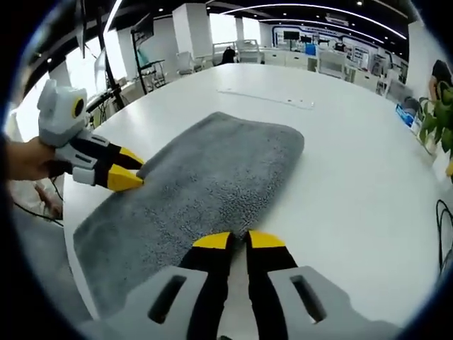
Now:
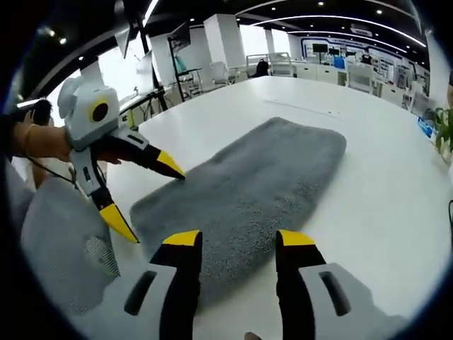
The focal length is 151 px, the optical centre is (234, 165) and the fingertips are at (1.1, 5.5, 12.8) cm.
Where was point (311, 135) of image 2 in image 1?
[257, 132]
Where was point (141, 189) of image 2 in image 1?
[85, 210]
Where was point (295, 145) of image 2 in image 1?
[236, 144]
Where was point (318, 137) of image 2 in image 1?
[266, 134]
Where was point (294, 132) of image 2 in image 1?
[235, 129]
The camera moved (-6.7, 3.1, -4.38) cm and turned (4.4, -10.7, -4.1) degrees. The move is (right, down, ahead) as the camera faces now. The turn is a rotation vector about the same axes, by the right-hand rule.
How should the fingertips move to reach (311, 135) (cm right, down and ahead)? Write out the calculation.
Match in image 1: (257, 132)
Lens distortion: too large to triangulate
Depth by eye ≈ 24.9 cm
Right of the camera ≈ 14.2 cm
Down from the camera ≈ -5.5 cm
From the fingertips = (right, down, depth) - fingertips = (14.2, -5.5, 24.9) - (1.1, 5.5, 12.8) = (13.1, -11.0, 12.1) cm
Would closing now pinch that exact spot? no
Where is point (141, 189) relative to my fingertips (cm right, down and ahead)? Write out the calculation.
Match in image 1: (85, 210)
Lens distortion: too large to triangulate
Depth by eye ≈ 25.0 cm
Right of the camera ≈ -18.0 cm
Down from the camera ≈ 4.7 cm
From the fingertips = (right, down, depth) - fingertips = (-18.0, 4.7, 25.0) - (1.1, 5.5, 12.8) = (-19.1, -0.8, 12.2) cm
Would closing now pinch that exact spot? no
